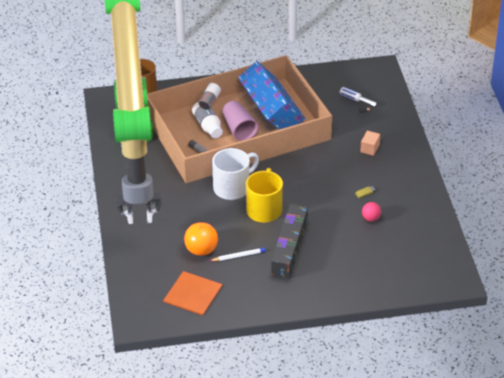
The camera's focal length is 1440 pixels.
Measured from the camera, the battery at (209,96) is 3.49 m away.
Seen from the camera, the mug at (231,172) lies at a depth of 3.29 m.
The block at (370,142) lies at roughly 3.43 m from the camera.
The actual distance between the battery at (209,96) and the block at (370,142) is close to 0.41 m.
